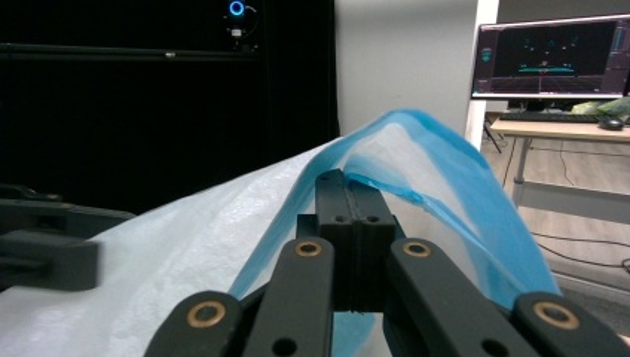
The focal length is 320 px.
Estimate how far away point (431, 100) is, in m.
1.697
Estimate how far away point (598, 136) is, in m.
1.148
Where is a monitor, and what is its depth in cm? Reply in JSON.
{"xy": [549, 57], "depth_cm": 144.9}
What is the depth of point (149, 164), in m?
1.284
